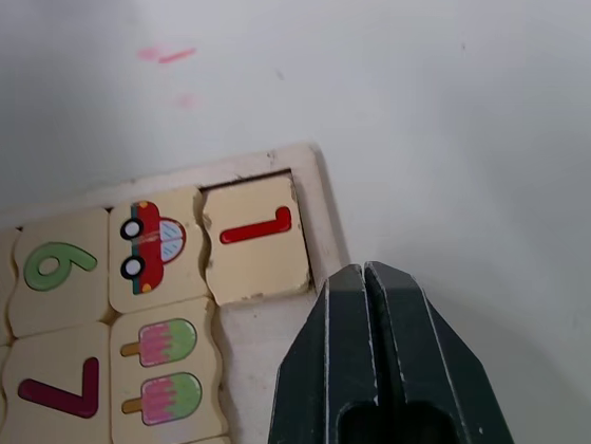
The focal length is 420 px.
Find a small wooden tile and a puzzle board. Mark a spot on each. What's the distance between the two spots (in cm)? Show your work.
Small wooden tile: at (56, 372), depth ≈ 10.8 cm
Puzzle board: at (157, 295), depth ≈ 11.4 cm
Difference across the image ≈ 3.1 cm
Depth difference = 11.4 - 10.8 = 0.6 cm
Distance = √(difference across the image² + depth difference²) = √(3.1² + 0.6²) = 3.2 cm
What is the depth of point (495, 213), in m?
0.12
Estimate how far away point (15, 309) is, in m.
0.12
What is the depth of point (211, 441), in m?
0.10
